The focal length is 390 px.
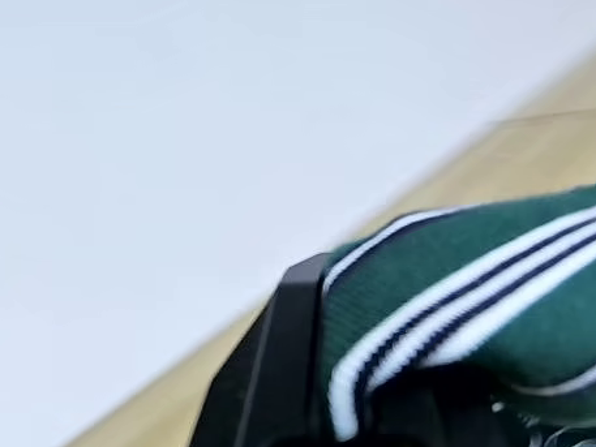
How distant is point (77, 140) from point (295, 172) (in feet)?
1.046

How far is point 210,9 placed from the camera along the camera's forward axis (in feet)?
1.868

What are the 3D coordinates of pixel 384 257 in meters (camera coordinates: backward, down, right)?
(-0.065, 0.006, 0.014)

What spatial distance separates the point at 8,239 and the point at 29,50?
0.240 metres

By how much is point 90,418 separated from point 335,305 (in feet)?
2.275

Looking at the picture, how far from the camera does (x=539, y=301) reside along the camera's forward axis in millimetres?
56

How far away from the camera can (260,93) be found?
0.621 m

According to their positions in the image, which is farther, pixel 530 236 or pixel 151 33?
pixel 151 33

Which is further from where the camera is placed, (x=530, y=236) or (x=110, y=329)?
(x=110, y=329)

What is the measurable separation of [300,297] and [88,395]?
26.09 inches

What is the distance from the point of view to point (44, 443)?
582 mm

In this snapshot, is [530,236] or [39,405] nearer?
[530,236]

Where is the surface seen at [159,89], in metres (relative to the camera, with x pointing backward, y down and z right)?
(-0.581, -0.190, -0.196)

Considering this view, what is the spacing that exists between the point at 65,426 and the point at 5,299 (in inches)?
8.45

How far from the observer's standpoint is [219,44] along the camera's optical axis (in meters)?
0.584

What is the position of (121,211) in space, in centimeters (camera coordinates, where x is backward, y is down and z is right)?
(-58.4, -1.6, -25.5)

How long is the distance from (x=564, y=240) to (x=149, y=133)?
598 millimetres

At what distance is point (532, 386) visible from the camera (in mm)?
58

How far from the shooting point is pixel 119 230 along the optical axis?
1.921 ft

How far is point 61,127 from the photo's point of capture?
54.4cm

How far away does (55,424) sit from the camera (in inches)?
22.78
